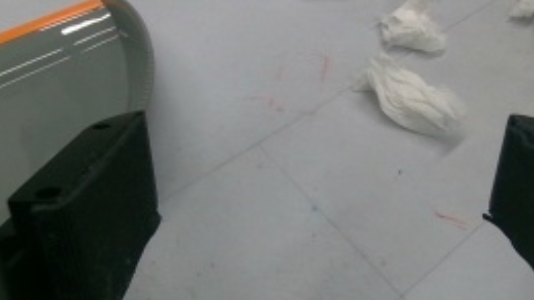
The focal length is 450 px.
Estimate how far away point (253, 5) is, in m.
0.263
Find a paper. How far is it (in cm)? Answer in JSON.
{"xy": [411, 29], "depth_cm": 24.7}
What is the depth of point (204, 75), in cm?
23.1
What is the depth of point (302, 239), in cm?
18.2
